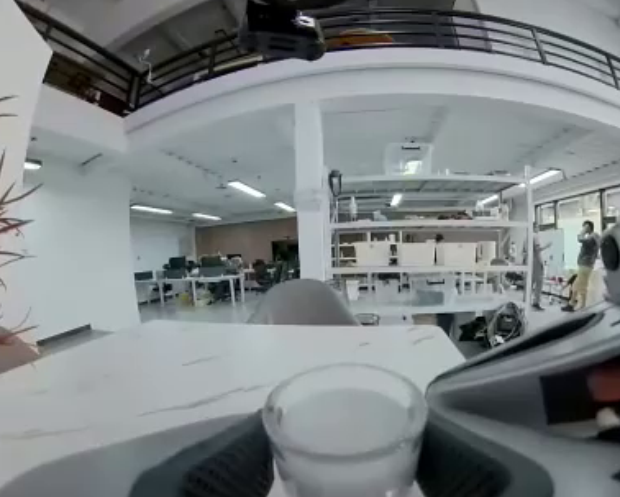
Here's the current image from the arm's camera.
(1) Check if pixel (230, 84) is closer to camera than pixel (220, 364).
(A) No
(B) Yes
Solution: (A)
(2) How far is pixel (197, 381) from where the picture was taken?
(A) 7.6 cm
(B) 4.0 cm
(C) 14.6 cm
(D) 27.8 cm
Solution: (D)
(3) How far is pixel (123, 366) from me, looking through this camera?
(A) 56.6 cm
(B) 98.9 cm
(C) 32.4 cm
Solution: (C)
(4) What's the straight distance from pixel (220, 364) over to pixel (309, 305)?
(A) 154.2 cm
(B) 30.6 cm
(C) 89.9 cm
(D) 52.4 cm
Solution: (D)
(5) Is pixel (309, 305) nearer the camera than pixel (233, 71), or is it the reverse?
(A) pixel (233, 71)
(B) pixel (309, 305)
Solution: (B)
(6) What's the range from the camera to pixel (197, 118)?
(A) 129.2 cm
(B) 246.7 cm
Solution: (B)
